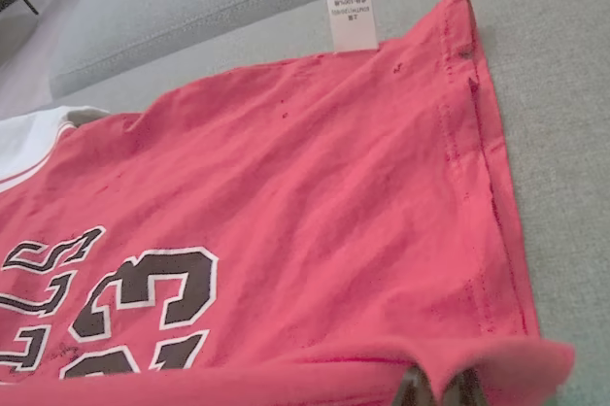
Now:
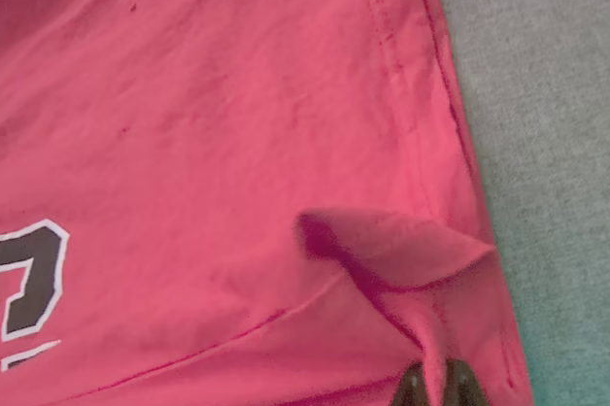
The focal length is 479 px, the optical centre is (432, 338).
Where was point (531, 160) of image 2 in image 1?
[579, 298]
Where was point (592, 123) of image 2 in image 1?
out of view
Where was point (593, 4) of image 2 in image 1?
out of view
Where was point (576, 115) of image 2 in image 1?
out of view
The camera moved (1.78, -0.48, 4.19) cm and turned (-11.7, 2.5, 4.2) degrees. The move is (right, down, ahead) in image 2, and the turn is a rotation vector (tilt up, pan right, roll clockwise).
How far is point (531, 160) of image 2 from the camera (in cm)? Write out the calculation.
Match in image 1: (579, 298)
Lens distortion: small
Without the rotation = (579, 298) rotated by (11.7, -2.5, -4.2) degrees = (555, 187)
Shift in y = 187 − 160 = 27 px
Pixels from centre = 187 − 338 = -151 px
Depth = (focal length × move down − pixels from centre × move ahead) / shift = (479 × (-0.48) − (-151) × 4.19) / 27 = (-229.92 − (-632.69)) / 27 = 402.77 / 27 = 14.9 cm
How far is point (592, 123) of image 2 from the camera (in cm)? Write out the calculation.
Match in image 1: out of view, so can't triangulate
Depth ≈ 13.8 cm
